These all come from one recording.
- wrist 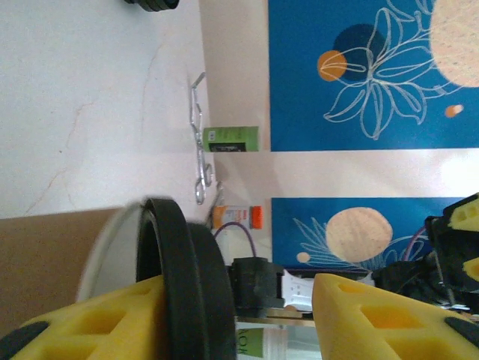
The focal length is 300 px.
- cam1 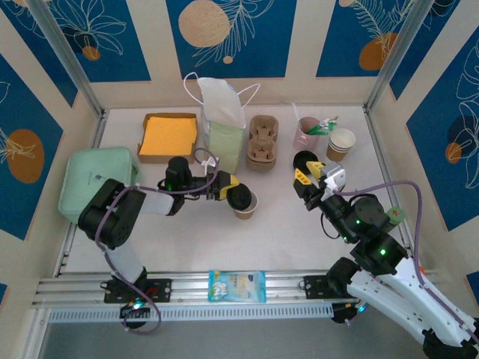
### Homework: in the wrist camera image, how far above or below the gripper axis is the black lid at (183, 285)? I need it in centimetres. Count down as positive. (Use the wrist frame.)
-1.6

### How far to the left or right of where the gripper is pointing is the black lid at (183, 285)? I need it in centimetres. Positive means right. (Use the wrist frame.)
-1.6

